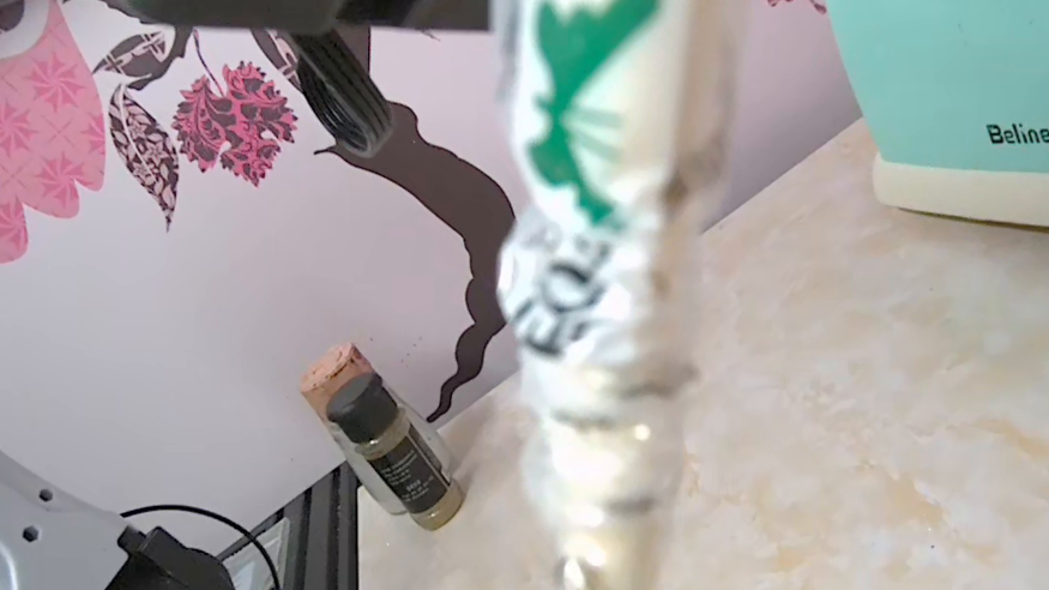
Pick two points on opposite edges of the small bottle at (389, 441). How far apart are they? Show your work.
Actual size: about 11.3 cm
Opposite edges: (342, 385), (453, 516)
Apparent size = sqrt((453 - 342)^2 + (516 - 385)^2) = 172 px
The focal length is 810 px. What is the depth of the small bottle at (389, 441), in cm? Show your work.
Distance = focal length * actual size / apparent size = 810 * 11.3 / 172 = 53.2 cm
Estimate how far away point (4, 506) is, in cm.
33.6
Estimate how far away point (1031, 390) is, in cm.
37.0
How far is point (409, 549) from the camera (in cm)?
55.7
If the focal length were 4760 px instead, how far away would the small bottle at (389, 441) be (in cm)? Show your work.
Distance = focal length * actual size / apparent size = 4760 * 11.3 / 172 = 312.7 cm
